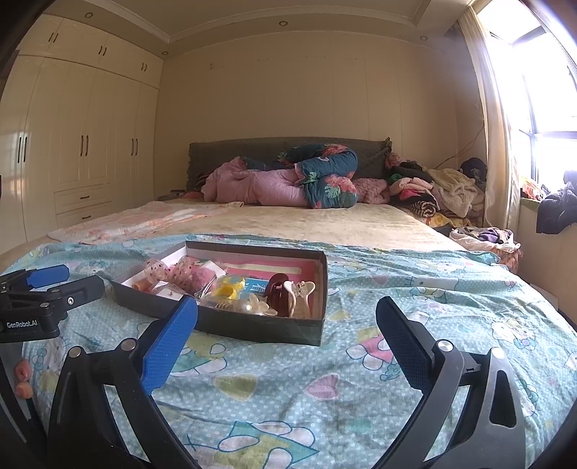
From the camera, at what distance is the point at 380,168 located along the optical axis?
192.8 centimetres

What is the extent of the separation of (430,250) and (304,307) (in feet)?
1.577

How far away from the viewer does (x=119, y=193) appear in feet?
6.684

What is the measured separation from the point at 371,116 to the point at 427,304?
2.350 m

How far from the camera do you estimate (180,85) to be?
2.235 m

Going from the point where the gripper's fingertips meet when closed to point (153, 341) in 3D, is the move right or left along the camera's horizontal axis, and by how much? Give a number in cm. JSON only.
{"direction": "left", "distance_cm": 5.3}

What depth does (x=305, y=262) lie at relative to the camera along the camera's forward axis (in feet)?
1.388

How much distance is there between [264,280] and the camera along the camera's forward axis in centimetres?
36.8

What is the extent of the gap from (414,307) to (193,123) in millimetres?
2905

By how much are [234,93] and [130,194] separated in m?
1.774

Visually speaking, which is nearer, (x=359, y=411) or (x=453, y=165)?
(x=359, y=411)

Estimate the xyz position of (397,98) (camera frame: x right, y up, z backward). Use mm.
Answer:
(1251, 1551, -1895)

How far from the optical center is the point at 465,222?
4.265ft

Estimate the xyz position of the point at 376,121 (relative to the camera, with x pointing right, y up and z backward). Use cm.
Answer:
(97.0, 124.0, -201.9)

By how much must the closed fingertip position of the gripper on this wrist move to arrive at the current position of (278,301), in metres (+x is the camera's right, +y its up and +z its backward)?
(-0.012, -0.050, -0.157)

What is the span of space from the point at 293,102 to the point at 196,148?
120.4 cm

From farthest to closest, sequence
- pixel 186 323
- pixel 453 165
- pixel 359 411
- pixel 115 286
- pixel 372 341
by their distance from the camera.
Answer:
1. pixel 453 165
2. pixel 115 286
3. pixel 372 341
4. pixel 359 411
5. pixel 186 323

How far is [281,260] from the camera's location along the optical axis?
0.432m

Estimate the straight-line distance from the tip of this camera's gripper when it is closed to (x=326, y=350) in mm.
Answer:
114

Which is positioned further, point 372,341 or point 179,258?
point 179,258

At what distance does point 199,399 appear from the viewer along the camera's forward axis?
0.141 metres

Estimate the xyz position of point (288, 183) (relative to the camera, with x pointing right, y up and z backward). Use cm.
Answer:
(1.2, 33.9, -137.5)

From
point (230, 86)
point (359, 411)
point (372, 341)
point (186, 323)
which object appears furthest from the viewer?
point (230, 86)

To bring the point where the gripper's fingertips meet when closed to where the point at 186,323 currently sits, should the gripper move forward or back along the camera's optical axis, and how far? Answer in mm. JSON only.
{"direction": "back", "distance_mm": 34}

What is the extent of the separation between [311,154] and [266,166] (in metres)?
0.566

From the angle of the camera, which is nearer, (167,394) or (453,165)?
(167,394)

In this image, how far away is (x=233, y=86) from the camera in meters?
2.164
